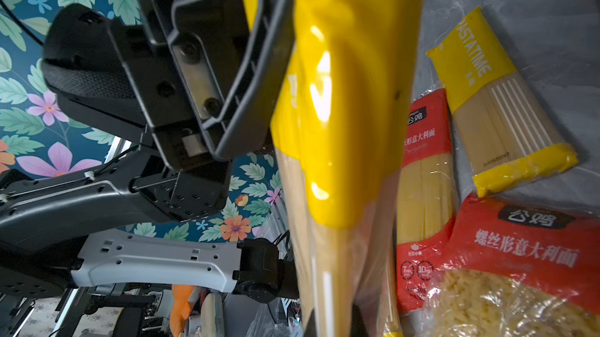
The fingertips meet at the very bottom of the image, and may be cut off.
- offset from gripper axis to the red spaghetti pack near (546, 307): right 15.5 cm, down 6.6 cm
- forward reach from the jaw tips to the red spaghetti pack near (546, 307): 5.7 cm
